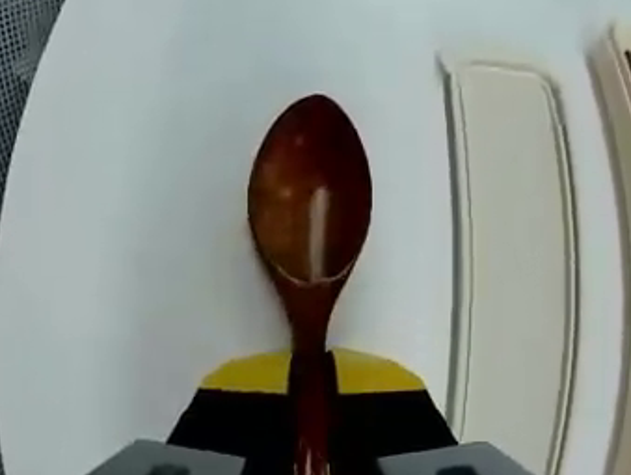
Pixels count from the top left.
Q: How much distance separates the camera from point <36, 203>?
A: 13.2 centimeters
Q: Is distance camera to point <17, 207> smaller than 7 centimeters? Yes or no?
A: no
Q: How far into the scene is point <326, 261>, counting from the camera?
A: 12.7 centimeters
